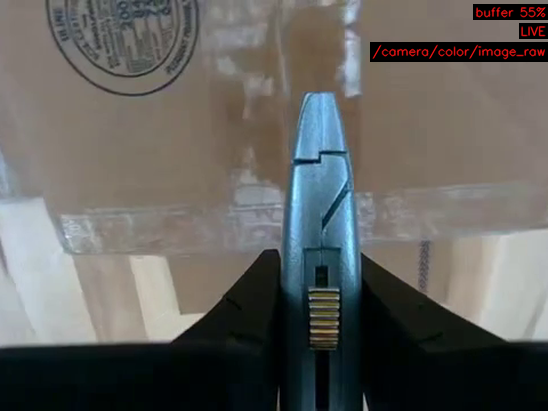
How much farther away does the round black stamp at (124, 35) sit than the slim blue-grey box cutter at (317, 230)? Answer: Roughly 1.4 inches.
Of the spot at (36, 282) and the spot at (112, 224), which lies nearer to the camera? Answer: That would be the spot at (112, 224).
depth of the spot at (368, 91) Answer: I'd estimate 4.5 inches.
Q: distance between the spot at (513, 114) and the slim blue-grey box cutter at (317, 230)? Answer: Just about 3.2 inches.
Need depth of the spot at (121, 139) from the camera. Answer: Looks like 5.2 inches.
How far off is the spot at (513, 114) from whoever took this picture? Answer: The camera is 4.5 inches from the spot at (513, 114).
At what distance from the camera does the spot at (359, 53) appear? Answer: About 4.4 inches from the camera.
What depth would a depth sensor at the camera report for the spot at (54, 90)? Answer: Approximately 5.0 inches.
